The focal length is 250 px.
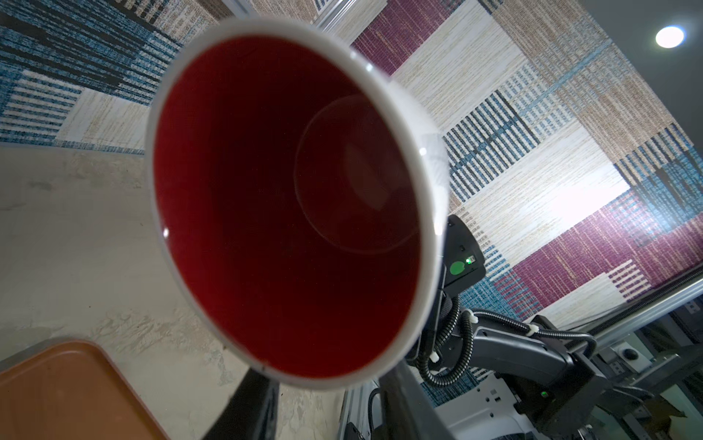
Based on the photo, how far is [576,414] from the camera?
1.036ft

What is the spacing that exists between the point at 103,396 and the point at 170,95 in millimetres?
384

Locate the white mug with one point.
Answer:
[289,198]

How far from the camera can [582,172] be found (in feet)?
1.91

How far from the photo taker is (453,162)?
0.63 meters

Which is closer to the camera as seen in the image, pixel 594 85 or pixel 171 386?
pixel 171 386

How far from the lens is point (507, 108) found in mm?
593

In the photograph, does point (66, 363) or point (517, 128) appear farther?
point (517, 128)

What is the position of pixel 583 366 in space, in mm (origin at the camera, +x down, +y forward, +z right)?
(183, 313, 313)

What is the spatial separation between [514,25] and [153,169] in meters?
0.79

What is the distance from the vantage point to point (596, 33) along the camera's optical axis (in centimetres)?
54.1

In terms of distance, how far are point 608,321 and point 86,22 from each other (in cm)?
117.5

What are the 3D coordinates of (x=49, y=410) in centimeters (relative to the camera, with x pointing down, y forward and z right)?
(18.6, 24.5, -28.7)

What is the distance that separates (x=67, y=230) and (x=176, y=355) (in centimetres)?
23.1

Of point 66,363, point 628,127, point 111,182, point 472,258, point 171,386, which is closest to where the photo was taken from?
point 472,258

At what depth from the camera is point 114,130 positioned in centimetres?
50.0

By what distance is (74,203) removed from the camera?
1.264 feet

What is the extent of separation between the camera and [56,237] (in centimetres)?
34.1
